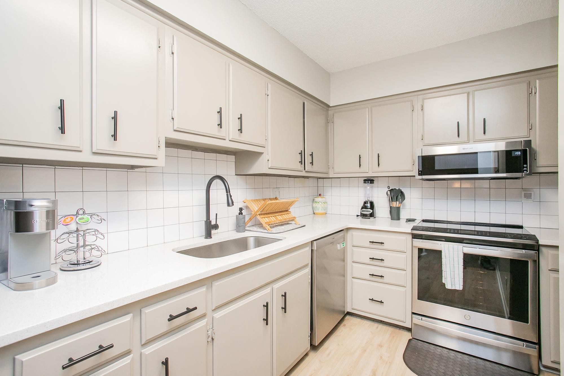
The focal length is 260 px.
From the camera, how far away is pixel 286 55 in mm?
2309

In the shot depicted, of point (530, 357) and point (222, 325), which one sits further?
point (530, 357)

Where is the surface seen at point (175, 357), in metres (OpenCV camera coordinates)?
(-0.43, 0.69, 1.06)

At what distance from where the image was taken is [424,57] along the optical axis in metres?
2.56

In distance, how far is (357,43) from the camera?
2436 mm

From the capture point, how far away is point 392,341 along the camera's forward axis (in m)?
2.20

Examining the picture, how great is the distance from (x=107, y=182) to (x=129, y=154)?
0.33 m

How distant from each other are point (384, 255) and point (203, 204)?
167 cm

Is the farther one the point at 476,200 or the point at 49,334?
the point at 476,200

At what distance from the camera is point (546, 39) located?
81.6 inches

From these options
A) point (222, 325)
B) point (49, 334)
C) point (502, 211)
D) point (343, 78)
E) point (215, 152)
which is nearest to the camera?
point (49, 334)

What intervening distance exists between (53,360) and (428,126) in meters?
2.94

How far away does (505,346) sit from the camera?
1.91 metres

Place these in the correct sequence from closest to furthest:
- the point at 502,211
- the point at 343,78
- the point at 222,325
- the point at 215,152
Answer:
1. the point at 222,325
2. the point at 215,152
3. the point at 502,211
4. the point at 343,78

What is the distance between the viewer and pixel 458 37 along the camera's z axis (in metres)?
2.34

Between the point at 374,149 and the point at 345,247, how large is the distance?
110 cm

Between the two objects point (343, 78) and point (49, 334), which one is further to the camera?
point (343, 78)

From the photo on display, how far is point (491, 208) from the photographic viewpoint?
97.3 inches

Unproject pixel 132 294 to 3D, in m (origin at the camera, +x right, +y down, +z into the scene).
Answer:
(-0.52, 0.37, 0.92)

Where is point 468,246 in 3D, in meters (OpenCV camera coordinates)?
(1.45, 0.46, 2.04)

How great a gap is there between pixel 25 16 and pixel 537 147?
10.4 feet

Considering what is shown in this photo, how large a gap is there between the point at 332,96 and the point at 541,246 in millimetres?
2292

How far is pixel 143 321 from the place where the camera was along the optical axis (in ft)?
3.20
